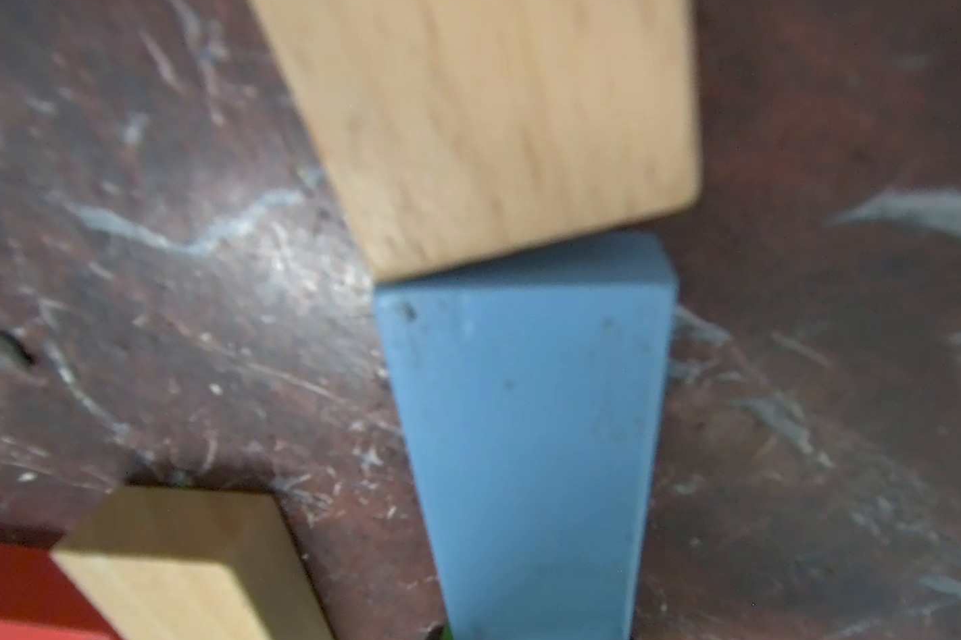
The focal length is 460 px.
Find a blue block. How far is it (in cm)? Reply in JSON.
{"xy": [524, 342], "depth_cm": 4.4}
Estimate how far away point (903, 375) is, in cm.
6.0
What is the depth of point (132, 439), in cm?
7.7
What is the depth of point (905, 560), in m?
0.079
